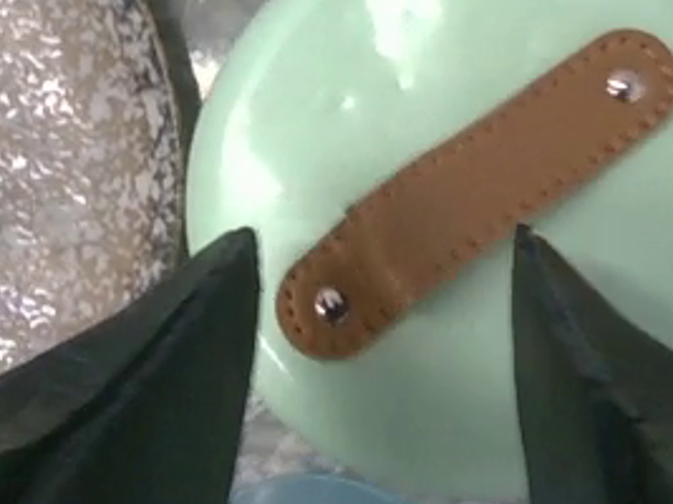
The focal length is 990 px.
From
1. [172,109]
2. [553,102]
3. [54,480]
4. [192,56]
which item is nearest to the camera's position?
[54,480]

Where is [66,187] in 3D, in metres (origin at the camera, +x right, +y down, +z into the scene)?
(-0.090, -0.022, 0.341)

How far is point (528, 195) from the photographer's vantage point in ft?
0.55

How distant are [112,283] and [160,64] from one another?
0.07 m

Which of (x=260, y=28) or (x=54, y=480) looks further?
(x=260, y=28)

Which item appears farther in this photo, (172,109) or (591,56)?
(172,109)

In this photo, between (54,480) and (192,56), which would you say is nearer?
(54,480)

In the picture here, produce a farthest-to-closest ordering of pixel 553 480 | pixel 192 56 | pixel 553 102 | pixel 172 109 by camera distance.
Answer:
pixel 192 56, pixel 172 109, pixel 553 102, pixel 553 480

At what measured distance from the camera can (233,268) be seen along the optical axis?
0.13m

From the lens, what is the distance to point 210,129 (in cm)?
18.2

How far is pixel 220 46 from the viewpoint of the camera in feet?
1.13

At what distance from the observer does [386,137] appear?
0.17 metres

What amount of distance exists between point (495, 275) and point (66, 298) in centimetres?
20.7

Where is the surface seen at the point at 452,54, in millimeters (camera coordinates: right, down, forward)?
(21, -35, 172)

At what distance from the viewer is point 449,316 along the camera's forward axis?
173mm

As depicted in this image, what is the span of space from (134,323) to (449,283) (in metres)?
0.08

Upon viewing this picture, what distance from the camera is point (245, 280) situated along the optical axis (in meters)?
0.14

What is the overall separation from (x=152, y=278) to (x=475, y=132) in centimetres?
18.5

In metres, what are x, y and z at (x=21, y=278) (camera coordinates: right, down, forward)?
(-0.105, 0.008, 0.344)

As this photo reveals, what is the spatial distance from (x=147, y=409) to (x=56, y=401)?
0.034 ft

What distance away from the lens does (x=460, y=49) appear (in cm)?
17.2

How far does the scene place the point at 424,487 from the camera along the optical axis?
0.18 metres

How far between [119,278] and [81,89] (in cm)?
6.5
